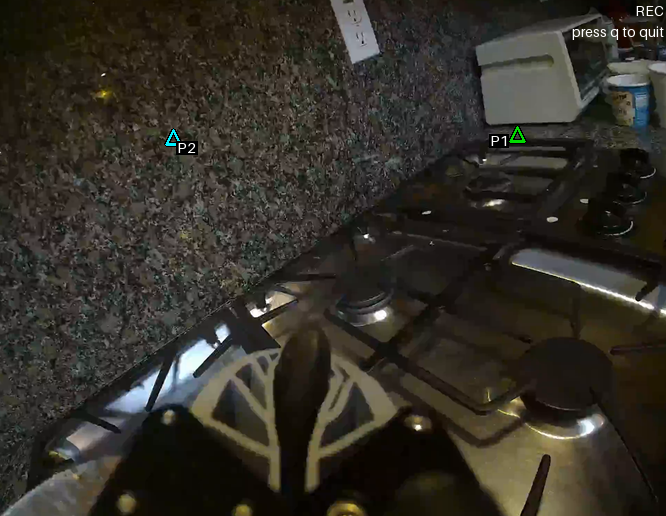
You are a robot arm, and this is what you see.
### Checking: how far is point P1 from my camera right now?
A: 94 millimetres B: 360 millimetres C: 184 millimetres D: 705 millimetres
D: 705 millimetres

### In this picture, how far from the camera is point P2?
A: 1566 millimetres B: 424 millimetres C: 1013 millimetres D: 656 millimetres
B: 424 millimetres

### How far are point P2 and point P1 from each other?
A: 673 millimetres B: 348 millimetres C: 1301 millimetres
A: 673 millimetres

